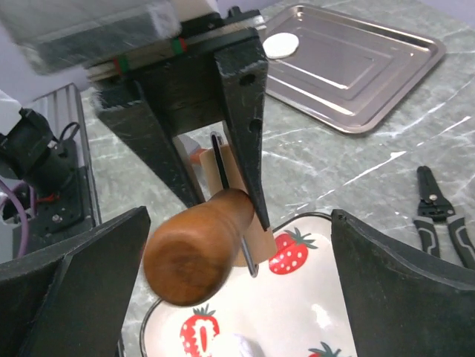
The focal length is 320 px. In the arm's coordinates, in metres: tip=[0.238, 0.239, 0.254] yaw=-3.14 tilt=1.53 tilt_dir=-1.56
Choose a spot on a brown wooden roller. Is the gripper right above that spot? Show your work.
Brown wooden roller: pixel (194, 245)
Going straight down, the gripper lands at: (236, 217)
Gap right in the picture ~ -0.001 m
Gap up in the picture ~ -0.033 m
Picture right, in the arm's axes = (cos(yaw), sin(yaw)) = (cos(-3.14), sin(-3.14)) = (-1.000, -0.002)
Picture up, in the arm's axes = (-sin(yaw), cos(yaw)) = (0.002, -1.000)
Move = gap right * picture right + gap up * picture up = -0.001 * (-1.000, -0.002) + (-0.033) * (0.002, -1.000) = (0.001, 0.033) m
Goal = tip + move = (0.238, 0.239) + (0.001, 0.033) = (0.239, 0.272) m
Distance to move = sqrt(0.001**2 + 0.033**2) = 0.033 m
Lined up (within 0.02 m)? 0.033 >= 0.02, so no
